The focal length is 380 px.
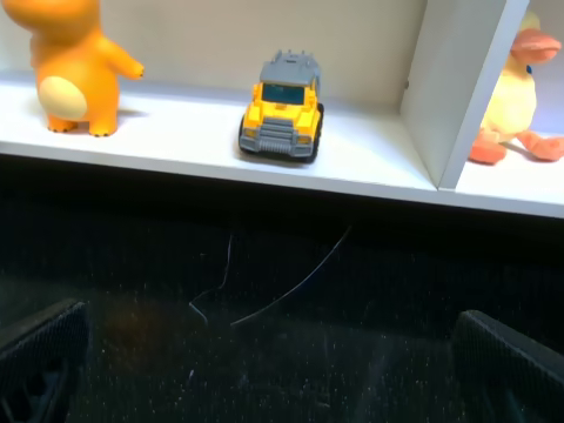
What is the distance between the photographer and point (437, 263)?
36.5cm

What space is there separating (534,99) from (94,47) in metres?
0.37

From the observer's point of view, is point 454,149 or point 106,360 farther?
point 454,149

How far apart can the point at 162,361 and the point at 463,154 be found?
0.838 ft

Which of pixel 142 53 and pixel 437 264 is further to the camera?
pixel 142 53

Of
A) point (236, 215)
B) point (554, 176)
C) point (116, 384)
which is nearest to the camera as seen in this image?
point (116, 384)

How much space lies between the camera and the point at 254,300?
30.6 cm

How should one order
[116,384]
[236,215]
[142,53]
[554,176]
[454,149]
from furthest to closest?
[142,53] → [236,215] → [554,176] → [454,149] → [116,384]

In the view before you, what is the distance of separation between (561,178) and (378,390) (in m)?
0.23

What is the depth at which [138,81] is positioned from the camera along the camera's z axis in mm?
456

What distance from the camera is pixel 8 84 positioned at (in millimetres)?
419

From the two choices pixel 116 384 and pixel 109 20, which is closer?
pixel 116 384

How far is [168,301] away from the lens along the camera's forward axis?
0.29m

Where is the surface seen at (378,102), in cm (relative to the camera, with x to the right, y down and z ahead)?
(11.2, -12.7, 45.5)

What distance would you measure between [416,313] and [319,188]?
0.413ft

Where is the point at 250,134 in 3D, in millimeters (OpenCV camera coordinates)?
(-24, -59, 290)

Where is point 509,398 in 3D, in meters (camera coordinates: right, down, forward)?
(0.046, 0.038, 0.081)

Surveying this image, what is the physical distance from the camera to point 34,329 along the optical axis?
0.247 ft

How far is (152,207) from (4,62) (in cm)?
29.7

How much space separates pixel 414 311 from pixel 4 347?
296mm

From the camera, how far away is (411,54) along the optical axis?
42.2 centimetres

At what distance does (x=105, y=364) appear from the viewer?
24.3cm

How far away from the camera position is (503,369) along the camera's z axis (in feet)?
0.27
